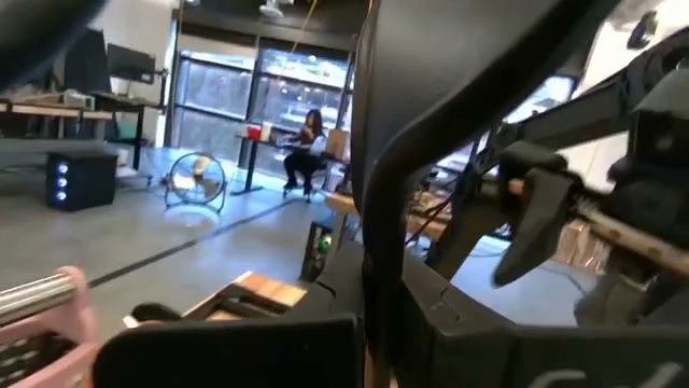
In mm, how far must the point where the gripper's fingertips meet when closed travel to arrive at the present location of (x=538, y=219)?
146

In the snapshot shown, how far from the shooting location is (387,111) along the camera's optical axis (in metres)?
0.07

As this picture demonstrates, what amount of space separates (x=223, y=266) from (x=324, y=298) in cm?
282.7

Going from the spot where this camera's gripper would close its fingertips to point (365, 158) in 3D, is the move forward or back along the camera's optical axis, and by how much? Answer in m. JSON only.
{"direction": "back", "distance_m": 0.038}

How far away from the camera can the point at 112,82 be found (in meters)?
3.61

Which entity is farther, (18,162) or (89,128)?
(89,128)

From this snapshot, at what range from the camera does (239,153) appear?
17.197 ft

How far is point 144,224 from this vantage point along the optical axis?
3084mm

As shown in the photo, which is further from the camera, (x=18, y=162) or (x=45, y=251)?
(x=18, y=162)

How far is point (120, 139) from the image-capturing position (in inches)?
159.67

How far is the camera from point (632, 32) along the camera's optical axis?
149.39 inches

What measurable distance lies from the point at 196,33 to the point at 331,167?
302.6 centimetres

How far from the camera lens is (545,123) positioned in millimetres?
368

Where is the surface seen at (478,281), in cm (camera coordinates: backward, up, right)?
(-331.0, -80.4, 125.5)

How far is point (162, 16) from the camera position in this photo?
480.0 cm

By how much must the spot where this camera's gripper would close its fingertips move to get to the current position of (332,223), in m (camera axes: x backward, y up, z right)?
(-2.573, -0.183, -0.122)

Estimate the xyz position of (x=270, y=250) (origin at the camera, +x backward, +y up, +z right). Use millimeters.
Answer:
(-3144, -480, -684)

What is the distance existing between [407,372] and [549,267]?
488.4cm

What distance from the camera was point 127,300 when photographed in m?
2.04

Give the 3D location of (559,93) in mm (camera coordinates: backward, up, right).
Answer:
(-4286, 1289, 2637)

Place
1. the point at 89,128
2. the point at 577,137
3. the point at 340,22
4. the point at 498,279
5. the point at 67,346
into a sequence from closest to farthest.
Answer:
the point at 498,279 < the point at 67,346 < the point at 577,137 < the point at 89,128 < the point at 340,22

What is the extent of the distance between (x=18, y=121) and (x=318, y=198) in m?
3.08

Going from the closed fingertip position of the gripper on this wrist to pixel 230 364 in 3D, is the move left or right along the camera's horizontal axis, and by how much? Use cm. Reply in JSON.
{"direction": "left", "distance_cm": 2.2}

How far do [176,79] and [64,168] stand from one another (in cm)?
287.0

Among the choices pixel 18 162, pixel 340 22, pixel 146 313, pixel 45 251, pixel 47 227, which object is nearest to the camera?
pixel 146 313

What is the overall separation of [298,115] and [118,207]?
8.682 feet

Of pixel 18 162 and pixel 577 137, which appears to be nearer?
pixel 577 137
